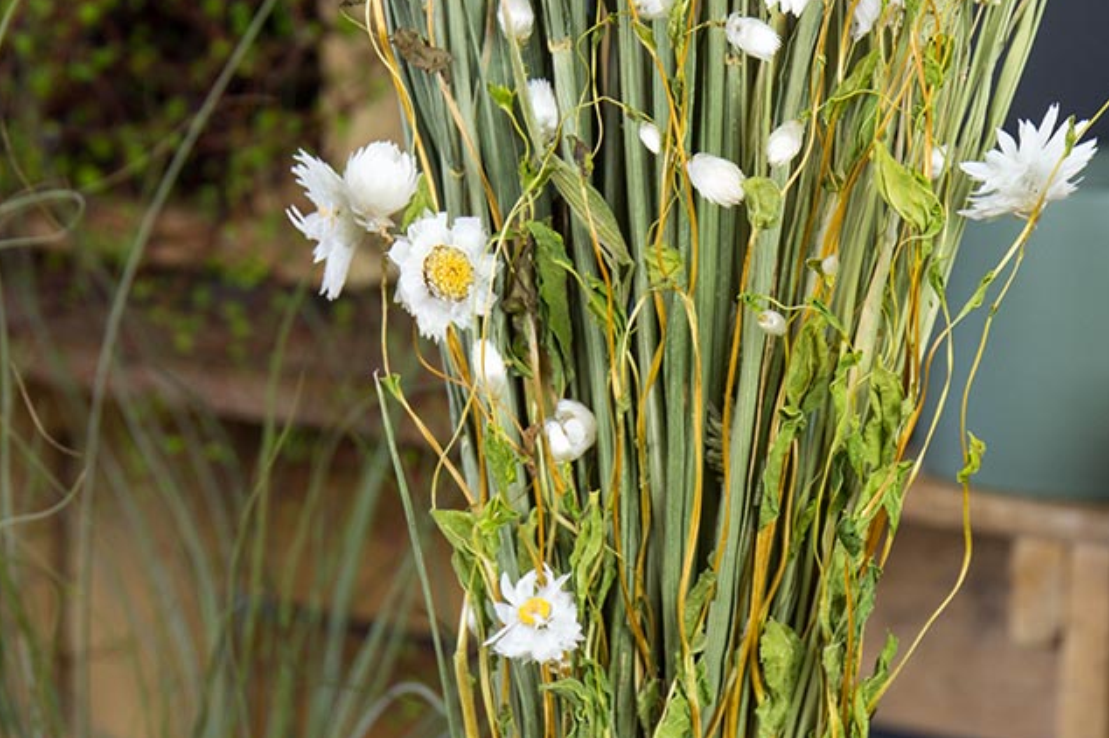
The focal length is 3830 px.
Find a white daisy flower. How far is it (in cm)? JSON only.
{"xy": [327, 221], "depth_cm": 70.8}
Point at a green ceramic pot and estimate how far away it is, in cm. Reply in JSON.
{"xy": [1106, 319], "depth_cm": 142.0}
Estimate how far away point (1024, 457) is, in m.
1.44
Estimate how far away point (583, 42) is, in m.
0.71
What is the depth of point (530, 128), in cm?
70.5
